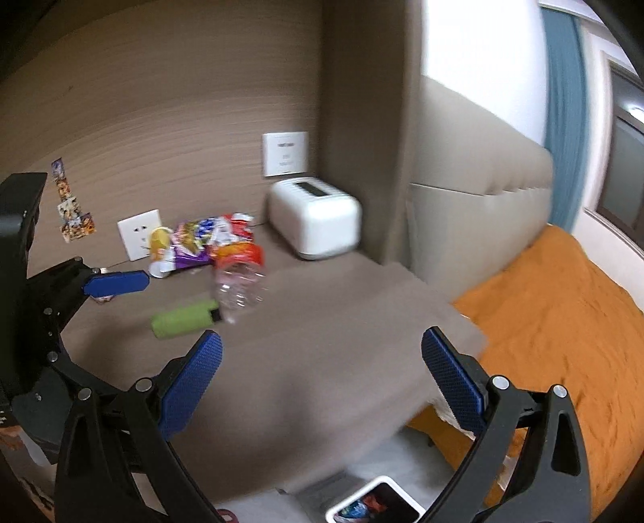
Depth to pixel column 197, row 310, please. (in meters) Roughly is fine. approximately 0.27 m
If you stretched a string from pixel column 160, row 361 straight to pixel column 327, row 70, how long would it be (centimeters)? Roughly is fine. approximately 53 cm
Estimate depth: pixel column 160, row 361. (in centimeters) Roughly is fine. approximately 23 cm
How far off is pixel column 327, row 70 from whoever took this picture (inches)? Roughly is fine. approximately 14 in
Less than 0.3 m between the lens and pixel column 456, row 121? no
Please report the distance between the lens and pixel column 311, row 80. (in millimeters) approximately 387 mm
